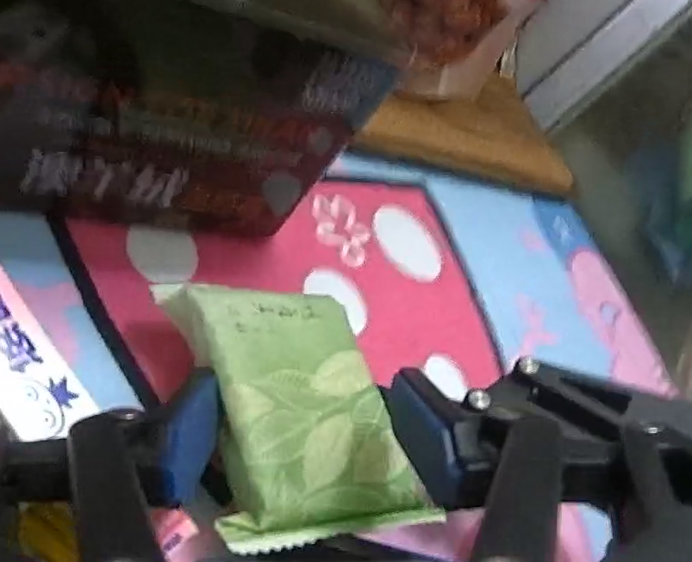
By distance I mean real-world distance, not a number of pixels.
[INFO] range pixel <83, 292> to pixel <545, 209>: 33.2 cm
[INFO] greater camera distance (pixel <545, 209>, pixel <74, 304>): pixel <545, 209>
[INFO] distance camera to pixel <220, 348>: 14.3 cm
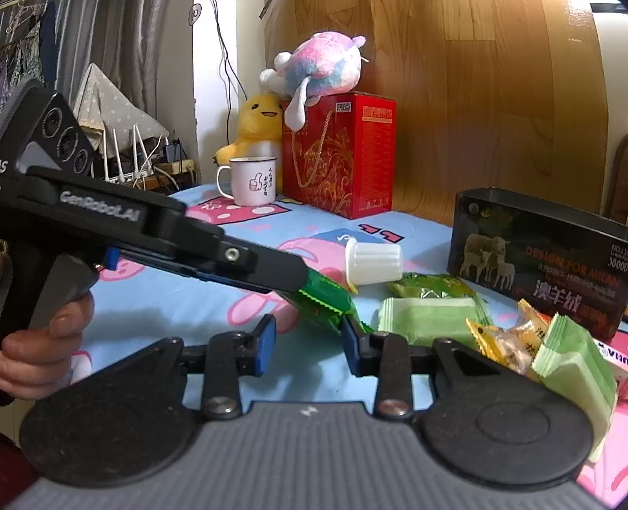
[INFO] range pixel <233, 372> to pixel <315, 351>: 12.4 cm
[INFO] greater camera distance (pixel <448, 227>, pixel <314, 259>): pixel <448, 227>
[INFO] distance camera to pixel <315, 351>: 18.7 cm
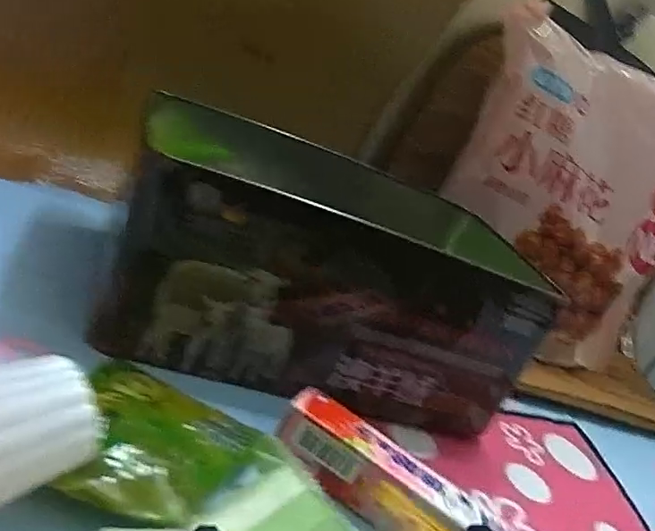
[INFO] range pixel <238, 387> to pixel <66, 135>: 21.4 cm
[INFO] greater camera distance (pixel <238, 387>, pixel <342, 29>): pixel <342, 29>
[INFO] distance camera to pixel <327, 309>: 26.4 cm
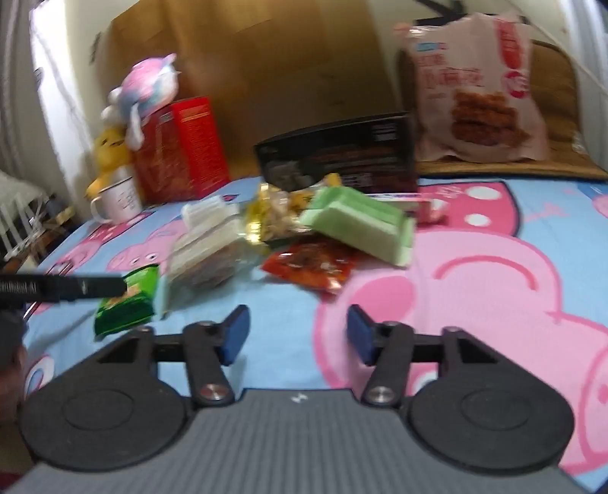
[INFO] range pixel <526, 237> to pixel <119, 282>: 33.2 cm
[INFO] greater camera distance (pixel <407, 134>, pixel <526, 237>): pixel <407, 134>
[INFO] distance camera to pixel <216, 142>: 53.4 cm
